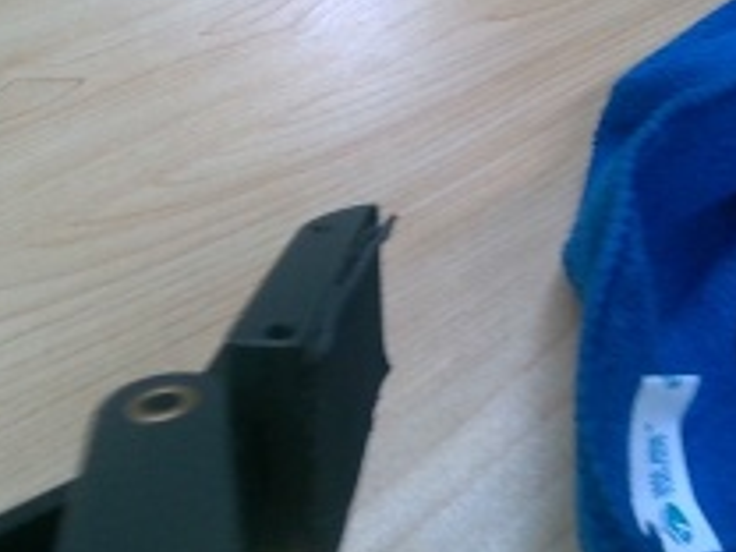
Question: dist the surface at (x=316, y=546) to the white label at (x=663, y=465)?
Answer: 9.5 centimeters.

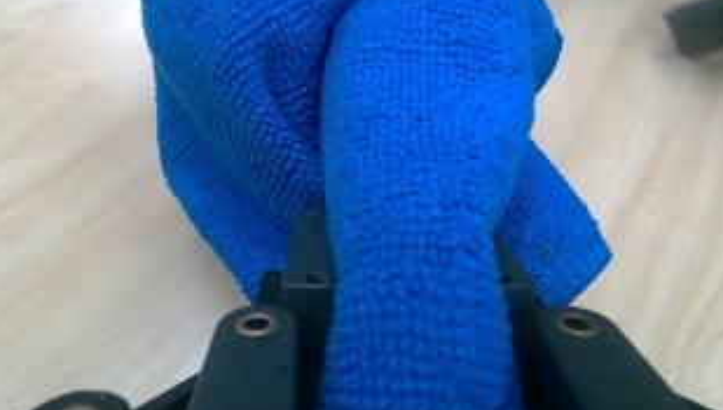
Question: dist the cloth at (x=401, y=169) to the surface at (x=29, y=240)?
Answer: 14.0 centimeters.

